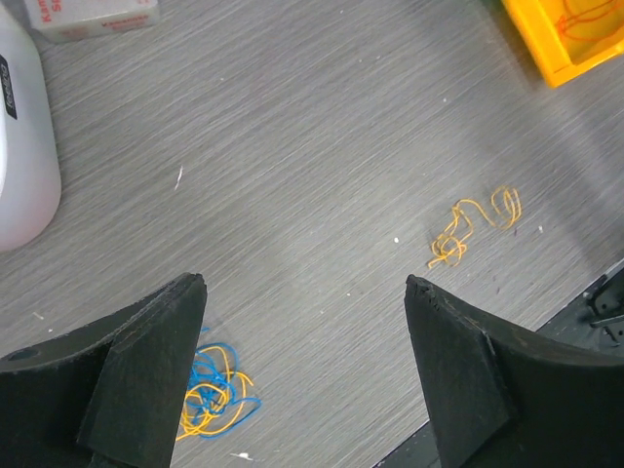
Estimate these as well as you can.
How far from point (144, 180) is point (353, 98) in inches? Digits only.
9.3
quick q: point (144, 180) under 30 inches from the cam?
Yes.
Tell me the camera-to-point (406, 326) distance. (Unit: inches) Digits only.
16.8
